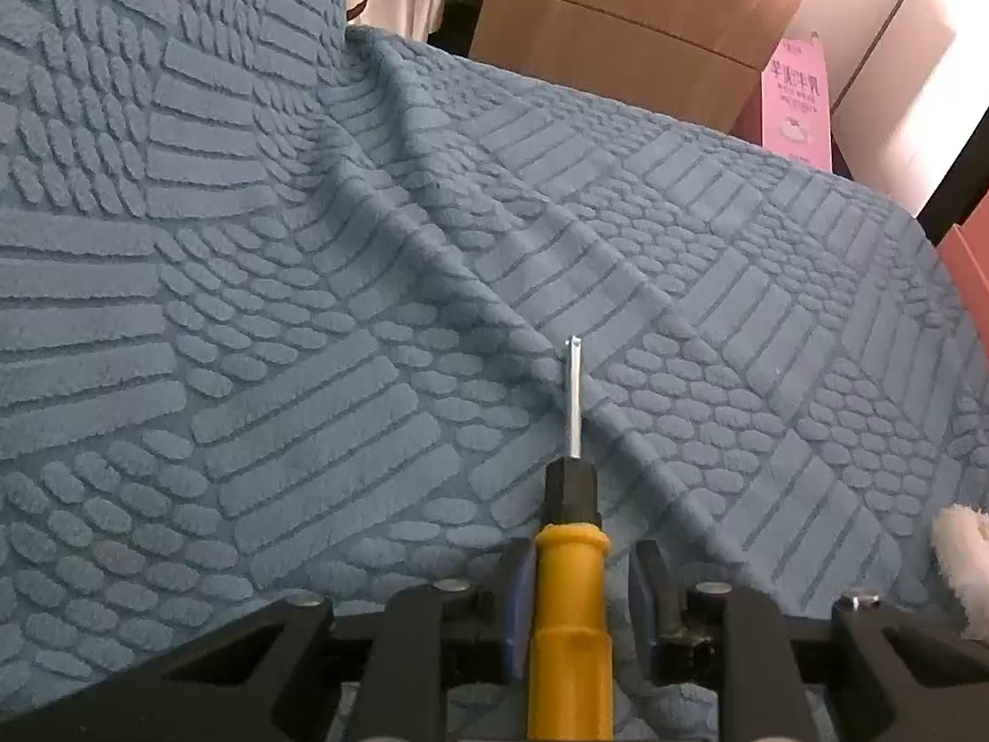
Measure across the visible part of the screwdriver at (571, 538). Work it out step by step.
Real size ≈ 1.6 cm
Endpoints: (536, 538), (608, 539)
Size in pixels = √((608 − 536)² + (539 − 538)²) = 72 px
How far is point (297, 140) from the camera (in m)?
0.241
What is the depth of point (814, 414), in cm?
24.0
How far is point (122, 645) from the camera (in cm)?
11.7
